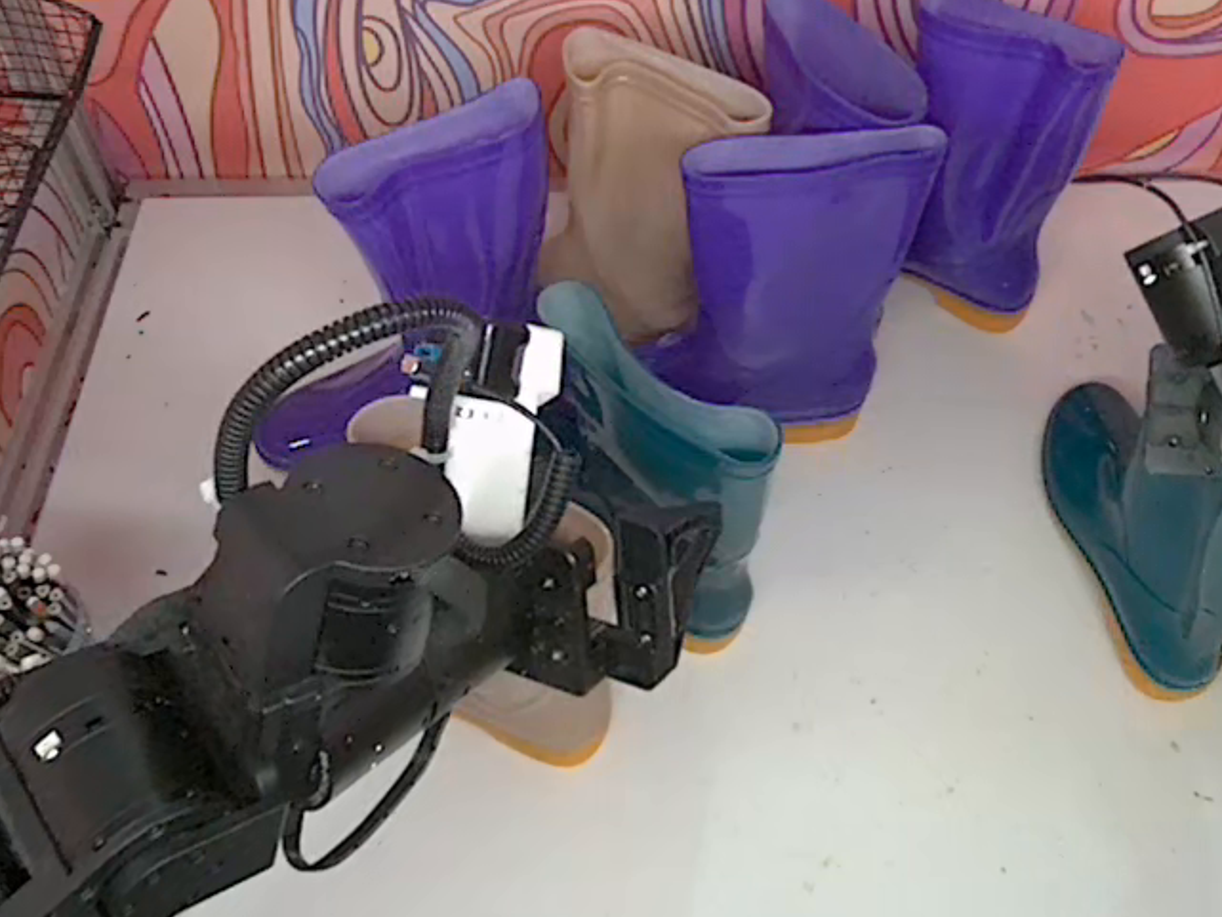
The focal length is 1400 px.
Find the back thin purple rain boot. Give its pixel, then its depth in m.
(832, 71), 0.988 m
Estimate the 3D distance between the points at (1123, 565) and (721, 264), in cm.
33.0
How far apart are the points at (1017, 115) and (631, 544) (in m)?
0.56
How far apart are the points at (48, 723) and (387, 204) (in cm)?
49.4
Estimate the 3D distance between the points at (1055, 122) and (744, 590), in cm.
38.0
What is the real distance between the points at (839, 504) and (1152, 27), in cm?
48.4
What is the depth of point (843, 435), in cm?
106.0
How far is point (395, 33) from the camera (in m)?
1.15
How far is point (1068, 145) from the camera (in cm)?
97.6
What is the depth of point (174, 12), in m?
1.13
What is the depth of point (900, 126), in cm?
89.7
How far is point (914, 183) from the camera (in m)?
0.91
